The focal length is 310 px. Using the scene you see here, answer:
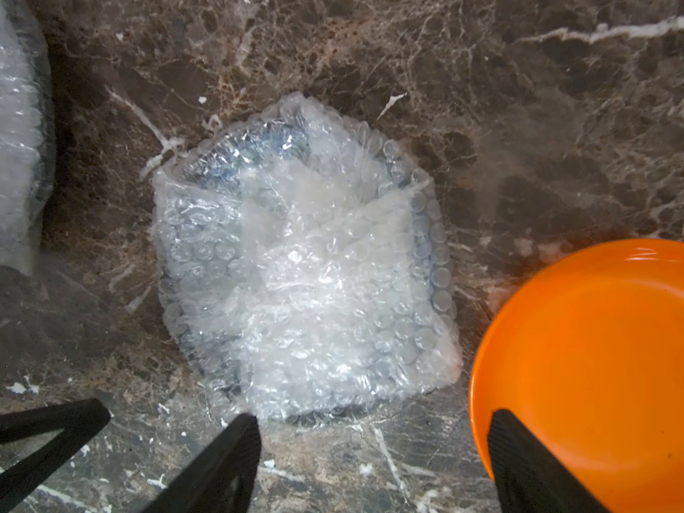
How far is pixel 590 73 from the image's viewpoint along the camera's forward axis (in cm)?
13.5

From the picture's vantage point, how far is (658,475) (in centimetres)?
15.1

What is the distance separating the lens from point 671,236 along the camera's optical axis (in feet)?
0.455

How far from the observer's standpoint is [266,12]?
162mm

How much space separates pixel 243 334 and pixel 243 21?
0.149 m

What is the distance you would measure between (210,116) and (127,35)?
6.0 centimetres

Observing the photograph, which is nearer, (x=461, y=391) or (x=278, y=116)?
(x=278, y=116)

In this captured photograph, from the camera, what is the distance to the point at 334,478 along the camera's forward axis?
0.195m

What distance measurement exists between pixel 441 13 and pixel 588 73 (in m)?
0.076

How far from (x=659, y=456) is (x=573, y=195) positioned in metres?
0.142

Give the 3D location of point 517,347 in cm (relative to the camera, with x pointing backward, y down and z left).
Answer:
(-15.5, 4.5, -9.4)

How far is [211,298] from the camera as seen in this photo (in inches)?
6.37

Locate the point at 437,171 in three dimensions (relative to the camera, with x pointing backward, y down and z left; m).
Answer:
(-0.156, -0.042, -0.050)

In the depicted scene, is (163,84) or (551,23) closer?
(551,23)

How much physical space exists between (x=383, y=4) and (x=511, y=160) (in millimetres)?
96

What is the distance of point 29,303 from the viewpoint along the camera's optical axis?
0.714ft

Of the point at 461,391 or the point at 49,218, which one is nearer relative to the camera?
the point at 461,391

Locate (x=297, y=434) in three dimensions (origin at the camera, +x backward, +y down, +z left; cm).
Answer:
(-19.5, 10.3, 2.6)

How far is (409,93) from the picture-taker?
0.153m

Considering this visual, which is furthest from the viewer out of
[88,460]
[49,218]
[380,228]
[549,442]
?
[88,460]

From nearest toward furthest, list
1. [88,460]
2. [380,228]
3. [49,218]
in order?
[380,228] < [49,218] < [88,460]

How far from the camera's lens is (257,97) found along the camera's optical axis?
6.65 inches

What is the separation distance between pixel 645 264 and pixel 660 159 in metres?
0.049
